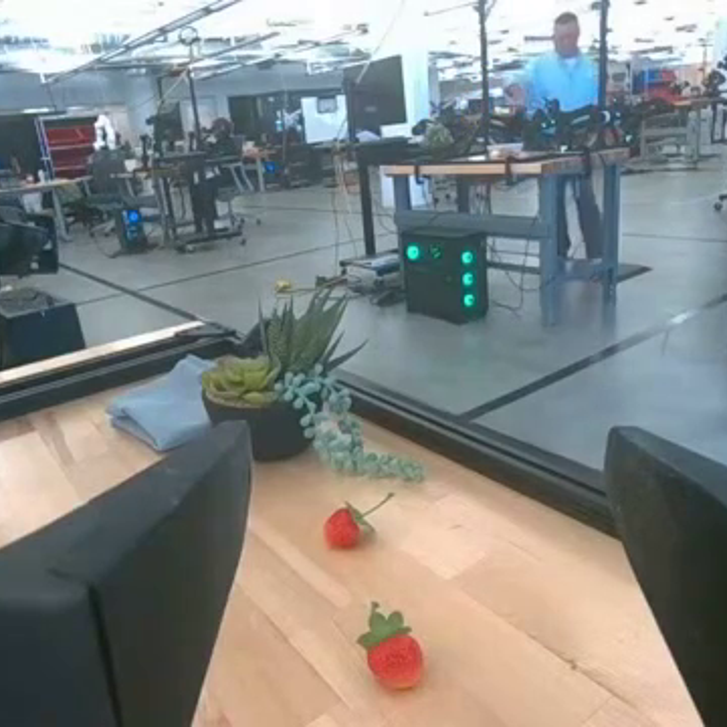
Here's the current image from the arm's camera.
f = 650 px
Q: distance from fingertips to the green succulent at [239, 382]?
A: Approximately 432 mm.
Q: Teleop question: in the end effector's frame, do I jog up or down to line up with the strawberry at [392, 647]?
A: Down.
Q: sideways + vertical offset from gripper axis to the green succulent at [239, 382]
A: Left 113 mm, down 142 mm.
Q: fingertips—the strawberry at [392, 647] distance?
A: Approximately 242 mm.
